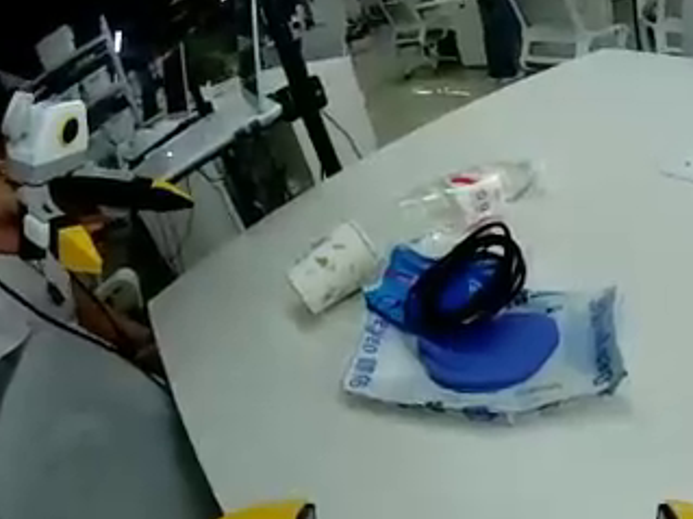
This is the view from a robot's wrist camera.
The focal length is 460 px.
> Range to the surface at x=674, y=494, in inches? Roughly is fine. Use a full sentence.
The depth of the surface at x=674, y=494 is 7 in.
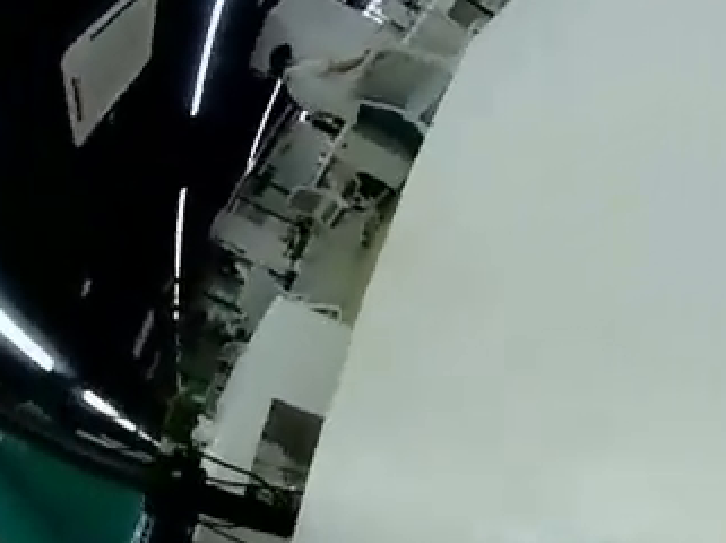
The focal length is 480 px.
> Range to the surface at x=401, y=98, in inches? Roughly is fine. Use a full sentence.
The depth of the surface at x=401, y=98 is 88 in.
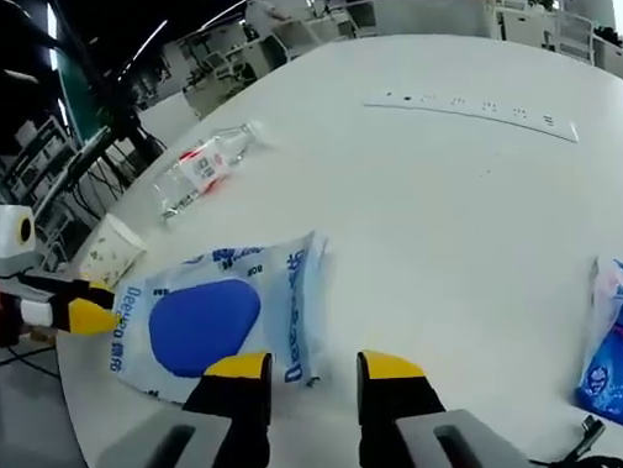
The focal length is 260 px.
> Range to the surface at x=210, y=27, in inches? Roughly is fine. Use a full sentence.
The depth of the surface at x=210, y=27 is 144 in.
